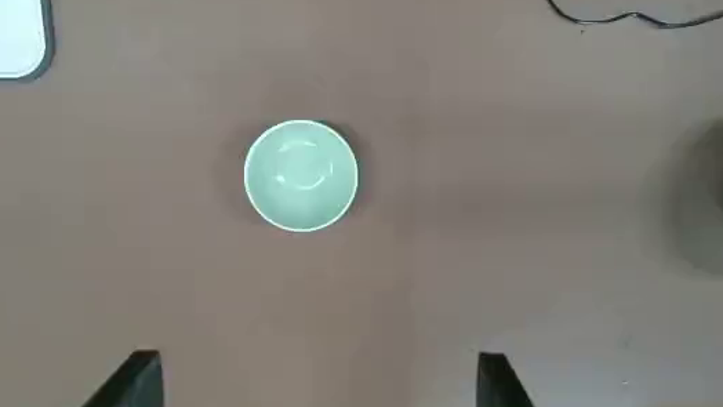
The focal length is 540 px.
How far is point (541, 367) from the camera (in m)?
0.681
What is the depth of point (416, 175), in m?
0.626
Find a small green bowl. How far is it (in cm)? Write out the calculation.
Location: (301, 167)
Opposite edges: (244, 175), (358, 175)
Size in pixels = 358 - 244 = 114 px
True size: about 12.2 cm
Distance from the camera = focal length * true size / size in pixels = 540 * 12.2 / 114 = 57.8 cm
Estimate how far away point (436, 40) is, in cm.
59.6
